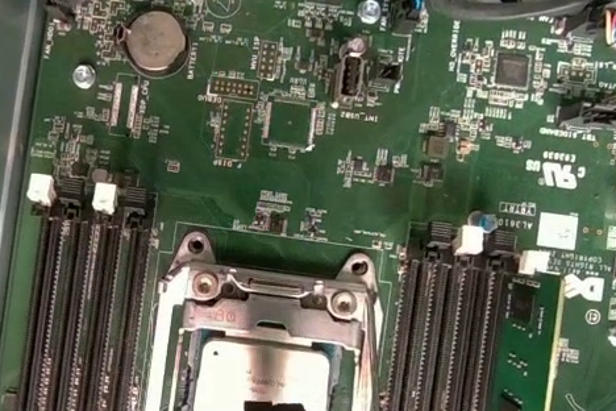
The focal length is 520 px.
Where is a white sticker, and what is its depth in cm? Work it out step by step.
Pixel: (556, 229)
Edge pixels: (539, 228), (577, 232)
Size in pixels = sqrt((577 - 539)^2 + (232 - 228)^2) = 38 px
True size ≈ 1.3 cm
Depth = focal length * true size / size in pixels = 520 * 1.3 / 38 = 17.8 cm
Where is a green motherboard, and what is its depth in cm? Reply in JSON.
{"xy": [248, 196], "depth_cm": 17.9}
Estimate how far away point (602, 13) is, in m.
0.163
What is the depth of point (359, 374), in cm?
17.5
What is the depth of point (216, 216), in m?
0.178
